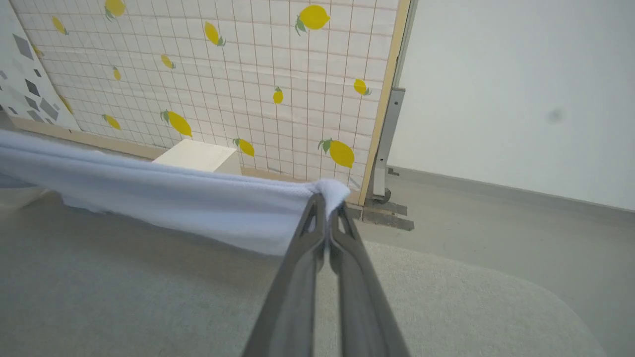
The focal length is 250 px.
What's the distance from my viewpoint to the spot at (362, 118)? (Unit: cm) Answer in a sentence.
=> The spot at (362, 118) lies at roughly 67.3 cm from the camera.
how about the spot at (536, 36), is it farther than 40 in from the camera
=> No.
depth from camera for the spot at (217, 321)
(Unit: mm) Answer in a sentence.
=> The spot at (217, 321) is at a depth of 226 mm.
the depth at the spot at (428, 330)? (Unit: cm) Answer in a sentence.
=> The z-distance from the camera to the spot at (428, 330) is 23.6 cm.
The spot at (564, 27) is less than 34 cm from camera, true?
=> No.
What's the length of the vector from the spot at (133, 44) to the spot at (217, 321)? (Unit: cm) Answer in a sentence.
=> The spot at (133, 44) and the spot at (217, 321) are 86.0 cm apart.
